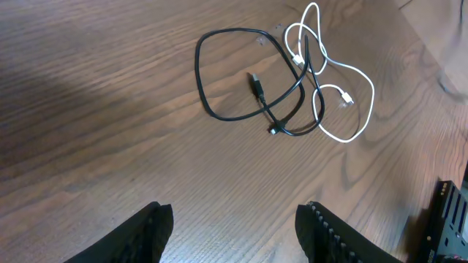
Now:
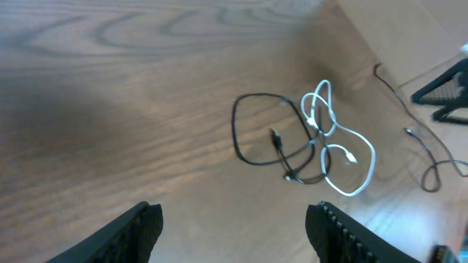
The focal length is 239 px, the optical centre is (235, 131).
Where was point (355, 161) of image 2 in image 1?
[351, 101]
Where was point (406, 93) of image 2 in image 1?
[407, 17]
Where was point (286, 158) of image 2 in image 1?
[269, 106]
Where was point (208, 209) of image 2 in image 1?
[173, 183]
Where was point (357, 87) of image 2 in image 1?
[352, 12]
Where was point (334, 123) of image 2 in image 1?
[326, 59]
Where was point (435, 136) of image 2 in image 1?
[437, 63]
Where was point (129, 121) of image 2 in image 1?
[46, 83]
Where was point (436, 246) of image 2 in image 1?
[440, 182]
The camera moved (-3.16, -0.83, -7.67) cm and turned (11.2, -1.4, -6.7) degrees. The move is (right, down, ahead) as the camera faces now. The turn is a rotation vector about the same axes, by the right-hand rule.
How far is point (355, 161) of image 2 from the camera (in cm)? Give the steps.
Match in image 1: (351, 101)
Lens distortion: small
Without the rotation = (351, 101) rotated by (-11.2, 1.4, 6.7) degrees = (358, 162)
Shift in x = 358 − 355 = 3 px, too small to triangulate
Depth by eye ≈ 50.1 cm
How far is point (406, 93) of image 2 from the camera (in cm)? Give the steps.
Match in image 1: (407, 17)
Lens distortion: small
Without the rotation = (407, 17) rotated by (-11.2, 1.4, 6.7) degrees = (414, 88)
Shift in x = 414 − 406 = 8 px, too small to triangulate
Depth by eye ≈ 76.9 cm
